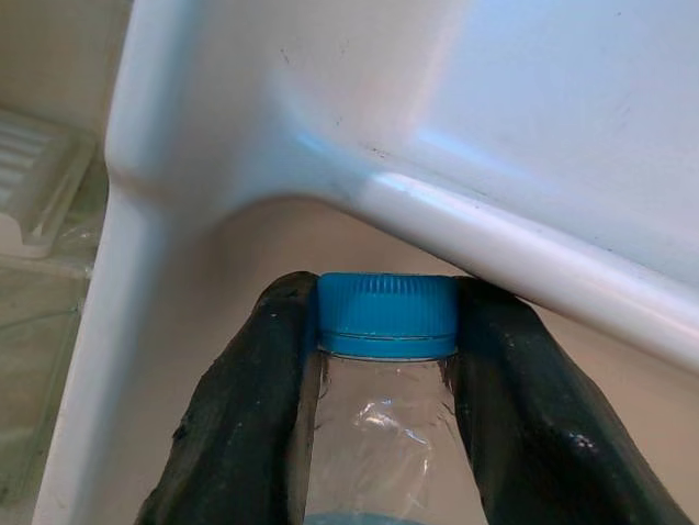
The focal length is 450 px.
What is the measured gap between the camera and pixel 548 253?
63 millimetres

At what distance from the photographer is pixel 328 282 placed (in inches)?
3.50

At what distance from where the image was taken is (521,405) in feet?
0.20

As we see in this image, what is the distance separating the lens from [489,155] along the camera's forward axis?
0.10 m

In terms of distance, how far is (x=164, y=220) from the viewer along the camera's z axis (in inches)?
2.84

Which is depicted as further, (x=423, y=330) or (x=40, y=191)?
(x=40, y=191)

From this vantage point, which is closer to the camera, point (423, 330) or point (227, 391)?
point (227, 391)

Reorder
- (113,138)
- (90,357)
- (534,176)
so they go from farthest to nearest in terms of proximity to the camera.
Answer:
1. (534,176)
2. (90,357)
3. (113,138)

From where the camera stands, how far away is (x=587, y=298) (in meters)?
0.06

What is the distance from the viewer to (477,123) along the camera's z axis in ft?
0.34

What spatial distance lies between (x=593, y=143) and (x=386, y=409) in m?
0.08

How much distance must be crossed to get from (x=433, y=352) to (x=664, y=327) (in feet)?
0.12

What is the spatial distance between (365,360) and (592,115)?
78mm

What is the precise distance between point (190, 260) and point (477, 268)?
51 mm

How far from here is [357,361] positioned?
87mm

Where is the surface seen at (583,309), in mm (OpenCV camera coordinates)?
(34, 7, 64)

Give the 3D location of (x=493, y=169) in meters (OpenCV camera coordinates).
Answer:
(0.034, -0.022, 0.105)

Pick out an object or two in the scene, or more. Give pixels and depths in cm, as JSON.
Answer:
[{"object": "blue screw cap", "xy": [387, 317], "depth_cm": 8.5}]
